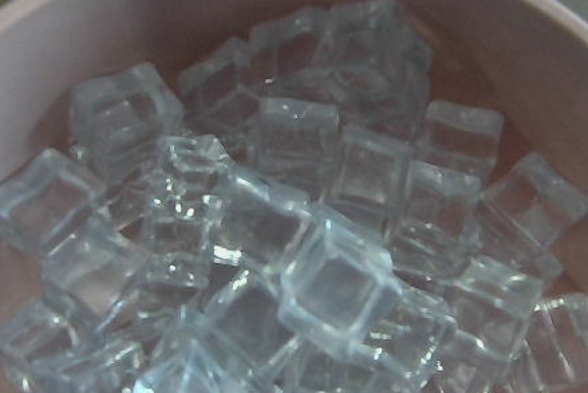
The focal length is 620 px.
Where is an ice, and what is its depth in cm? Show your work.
Position in the image: (46, 201)
Edges: (3, 236), (82, 167)
Apparent size = sqrt((82 - 3)^2 + (236 - 167)^2) = 105 px
Real size: about 2.8 cm
Distance = focal length * real size / apparent size = 620 * 2.8 / 105 = 16.5 cm
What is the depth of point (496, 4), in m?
0.13
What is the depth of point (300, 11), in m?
0.16
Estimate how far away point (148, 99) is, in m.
0.17
